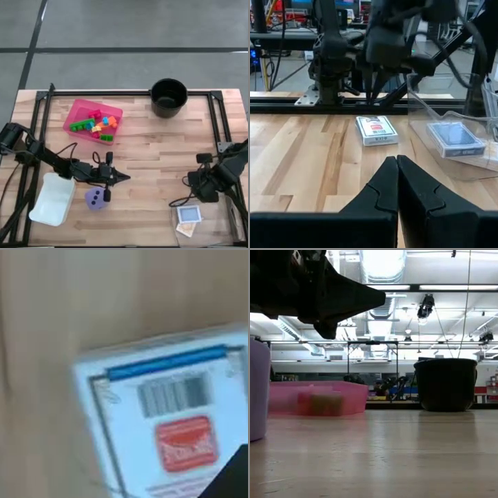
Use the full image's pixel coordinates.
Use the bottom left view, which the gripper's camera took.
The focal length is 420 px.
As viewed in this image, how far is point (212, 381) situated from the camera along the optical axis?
169 mm

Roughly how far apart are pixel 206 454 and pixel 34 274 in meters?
0.100

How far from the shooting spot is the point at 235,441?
0.580ft

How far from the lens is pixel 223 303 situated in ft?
0.587

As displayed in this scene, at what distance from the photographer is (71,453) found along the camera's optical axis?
200mm

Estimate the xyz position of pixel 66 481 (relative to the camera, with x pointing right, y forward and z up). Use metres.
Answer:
(-0.025, 0.204, -0.050)

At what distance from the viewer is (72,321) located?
0.183 m

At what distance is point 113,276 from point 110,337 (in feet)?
0.081

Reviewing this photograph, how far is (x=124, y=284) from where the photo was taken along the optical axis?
17.8cm

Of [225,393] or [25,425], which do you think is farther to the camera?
[25,425]

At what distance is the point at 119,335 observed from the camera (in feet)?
0.605

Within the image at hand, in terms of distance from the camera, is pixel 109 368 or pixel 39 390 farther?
pixel 39 390

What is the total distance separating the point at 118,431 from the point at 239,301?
75 millimetres

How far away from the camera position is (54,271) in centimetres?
17.8

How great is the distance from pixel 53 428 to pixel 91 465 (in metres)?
0.024

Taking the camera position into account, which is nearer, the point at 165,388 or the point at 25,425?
the point at 165,388

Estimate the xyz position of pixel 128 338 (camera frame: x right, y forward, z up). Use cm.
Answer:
(0.3, 18.5, 1.5)
